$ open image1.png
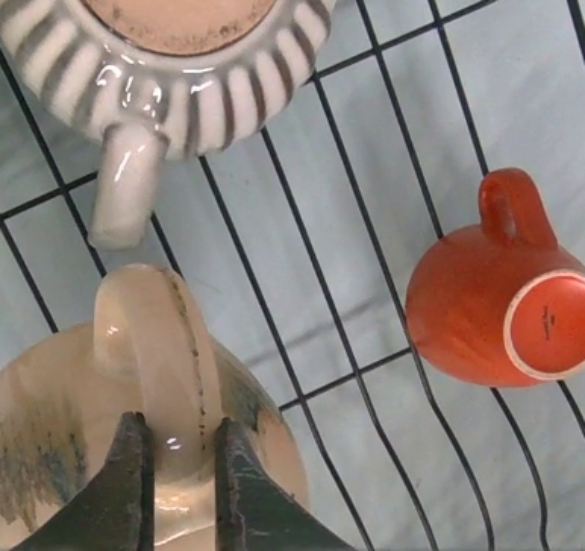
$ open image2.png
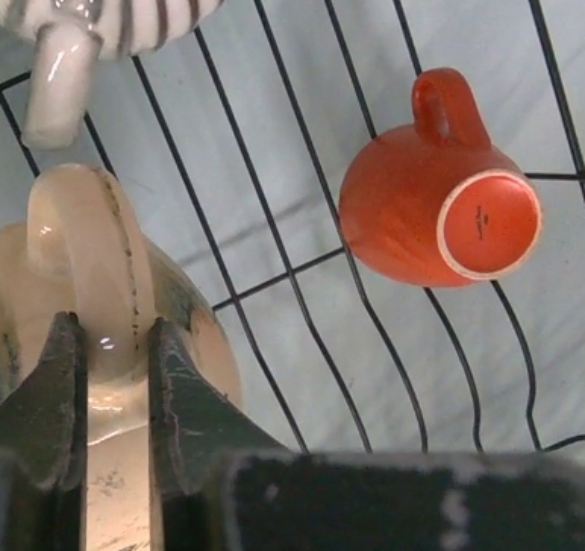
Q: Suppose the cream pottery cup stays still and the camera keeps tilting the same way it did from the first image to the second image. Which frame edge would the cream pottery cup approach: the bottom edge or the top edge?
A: the top edge
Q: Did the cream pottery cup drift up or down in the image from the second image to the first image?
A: down
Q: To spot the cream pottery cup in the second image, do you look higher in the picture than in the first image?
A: yes
